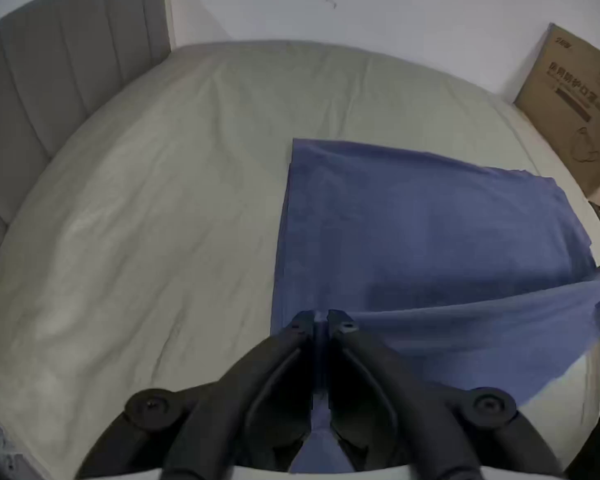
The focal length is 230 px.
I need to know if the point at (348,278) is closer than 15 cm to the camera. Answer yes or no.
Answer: no
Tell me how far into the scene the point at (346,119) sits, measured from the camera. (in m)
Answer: 0.343 m
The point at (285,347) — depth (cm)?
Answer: 8.3 cm
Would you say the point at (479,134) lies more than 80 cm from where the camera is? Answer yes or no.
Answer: no
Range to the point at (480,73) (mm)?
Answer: 586 mm
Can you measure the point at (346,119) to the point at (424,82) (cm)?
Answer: 40.7 cm
